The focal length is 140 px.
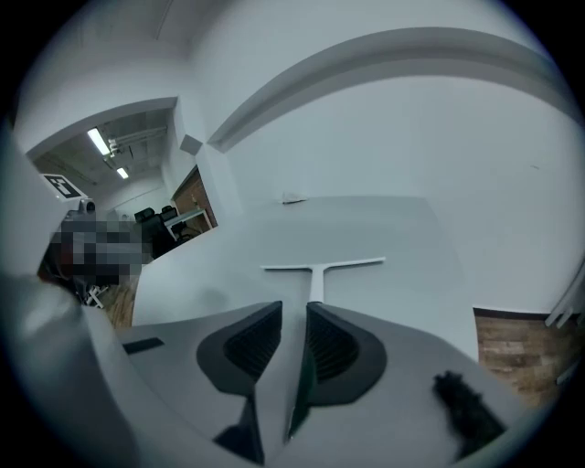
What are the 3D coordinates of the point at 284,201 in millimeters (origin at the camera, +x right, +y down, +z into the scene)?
(-62, -223, 902)

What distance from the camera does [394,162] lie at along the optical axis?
51.7 centimetres

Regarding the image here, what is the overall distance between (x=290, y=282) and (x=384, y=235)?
10.46 inches

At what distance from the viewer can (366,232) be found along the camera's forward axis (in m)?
0.352

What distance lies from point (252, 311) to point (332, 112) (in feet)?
2.814

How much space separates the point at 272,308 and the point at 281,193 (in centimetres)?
101.9

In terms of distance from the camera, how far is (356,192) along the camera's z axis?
27.75 inches

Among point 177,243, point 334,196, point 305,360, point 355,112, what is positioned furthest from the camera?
point 177,243

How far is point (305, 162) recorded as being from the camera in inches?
31.24

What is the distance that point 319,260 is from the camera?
29.1 centimetres

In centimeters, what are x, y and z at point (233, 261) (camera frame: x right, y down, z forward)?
(-16.8, 7.5, 36.2)

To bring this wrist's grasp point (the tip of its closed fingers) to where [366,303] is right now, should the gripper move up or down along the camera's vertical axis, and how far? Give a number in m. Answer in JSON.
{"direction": "down", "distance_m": 0.047}

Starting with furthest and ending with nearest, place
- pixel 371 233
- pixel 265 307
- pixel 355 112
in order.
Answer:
pixel 355 112 > pixel 371 233 > pixel 265 307

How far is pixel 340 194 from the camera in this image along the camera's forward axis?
0.766m

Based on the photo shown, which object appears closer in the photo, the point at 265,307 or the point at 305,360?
the point at 265,307

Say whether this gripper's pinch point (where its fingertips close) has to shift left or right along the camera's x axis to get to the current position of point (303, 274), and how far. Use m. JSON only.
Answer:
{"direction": "right", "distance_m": 0.026}

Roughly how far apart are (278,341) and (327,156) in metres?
0.826

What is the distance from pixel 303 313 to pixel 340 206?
1.714ft

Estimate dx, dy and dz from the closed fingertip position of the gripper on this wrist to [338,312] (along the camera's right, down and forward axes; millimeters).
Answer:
(39, 2, -18)

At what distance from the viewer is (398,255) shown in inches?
9.63

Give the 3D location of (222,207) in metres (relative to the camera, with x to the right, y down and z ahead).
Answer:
(-0.774, -0.294, 1.388)

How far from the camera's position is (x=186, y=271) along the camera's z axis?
367 millimetres

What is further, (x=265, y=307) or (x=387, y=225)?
(x=387, y=225)

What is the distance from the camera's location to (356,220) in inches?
16.95

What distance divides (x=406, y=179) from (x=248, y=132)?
1132mm

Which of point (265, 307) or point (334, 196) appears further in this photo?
point (334, 196)

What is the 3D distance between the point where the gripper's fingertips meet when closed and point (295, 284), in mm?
143
